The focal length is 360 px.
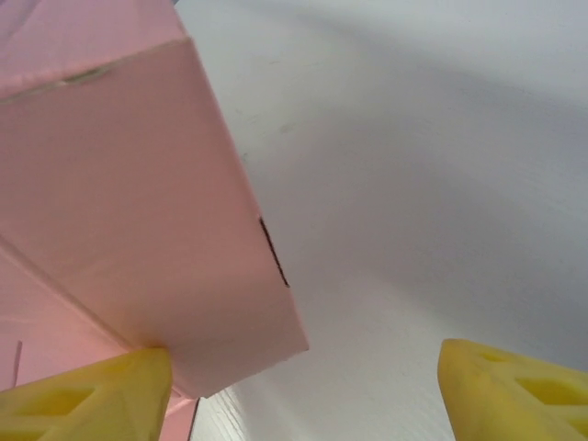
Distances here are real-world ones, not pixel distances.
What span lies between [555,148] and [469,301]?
0.371 feet

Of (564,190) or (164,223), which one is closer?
(164,223)

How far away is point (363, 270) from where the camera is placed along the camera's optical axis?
248 millimetres

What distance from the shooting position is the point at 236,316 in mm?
96

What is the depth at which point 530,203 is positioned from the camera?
21.8 centimetres

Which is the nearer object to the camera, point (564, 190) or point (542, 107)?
point (564, 190)

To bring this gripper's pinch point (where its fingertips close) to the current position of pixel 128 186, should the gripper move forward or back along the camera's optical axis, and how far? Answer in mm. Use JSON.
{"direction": "back", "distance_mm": 30}

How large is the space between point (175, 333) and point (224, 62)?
0.409 metres

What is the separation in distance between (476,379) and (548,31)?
0.291m

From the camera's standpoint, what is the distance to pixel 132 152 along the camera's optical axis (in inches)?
2.37

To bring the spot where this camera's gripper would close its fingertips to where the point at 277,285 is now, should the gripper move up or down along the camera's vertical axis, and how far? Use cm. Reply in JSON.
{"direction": "up", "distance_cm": 1.9}

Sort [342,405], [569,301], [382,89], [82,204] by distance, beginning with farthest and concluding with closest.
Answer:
[382,89], [342,405], [569,301], [82,204]

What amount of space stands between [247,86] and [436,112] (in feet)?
0.684

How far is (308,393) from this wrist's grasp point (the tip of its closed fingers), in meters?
0.157

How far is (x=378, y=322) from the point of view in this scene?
22.9cm

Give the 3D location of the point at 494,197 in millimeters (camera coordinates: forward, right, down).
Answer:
(229, 128, -15)

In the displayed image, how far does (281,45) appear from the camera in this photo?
1.291 ft

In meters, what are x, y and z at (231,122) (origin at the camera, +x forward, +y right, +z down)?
(0.376, -0.067, -0.103)

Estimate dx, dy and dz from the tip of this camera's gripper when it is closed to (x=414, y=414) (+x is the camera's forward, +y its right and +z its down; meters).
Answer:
(0.106, 0.066, 0.074)

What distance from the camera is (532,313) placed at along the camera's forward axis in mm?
195

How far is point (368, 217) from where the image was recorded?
26.3 cm

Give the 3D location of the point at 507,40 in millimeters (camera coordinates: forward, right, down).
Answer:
(271, 162, -137)

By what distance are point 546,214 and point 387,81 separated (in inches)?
6.53

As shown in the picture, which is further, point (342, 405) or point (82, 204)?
point (342, 405)

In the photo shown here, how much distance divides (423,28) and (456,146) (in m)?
0.131

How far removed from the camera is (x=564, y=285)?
0.194 m

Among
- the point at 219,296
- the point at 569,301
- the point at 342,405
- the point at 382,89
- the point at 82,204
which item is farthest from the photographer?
the point at 382,89
